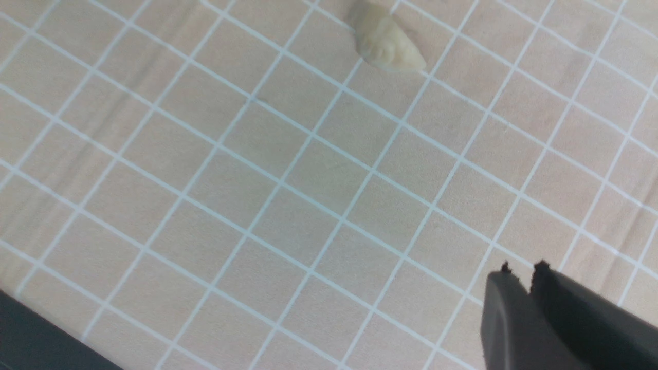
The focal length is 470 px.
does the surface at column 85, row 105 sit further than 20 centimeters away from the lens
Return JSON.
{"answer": true}
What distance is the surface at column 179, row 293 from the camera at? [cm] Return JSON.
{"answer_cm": 29.6}
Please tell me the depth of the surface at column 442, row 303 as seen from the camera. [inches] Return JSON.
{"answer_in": 12.3}
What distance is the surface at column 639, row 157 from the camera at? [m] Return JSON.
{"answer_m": 0.342}
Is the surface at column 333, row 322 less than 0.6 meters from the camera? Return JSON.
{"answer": true}
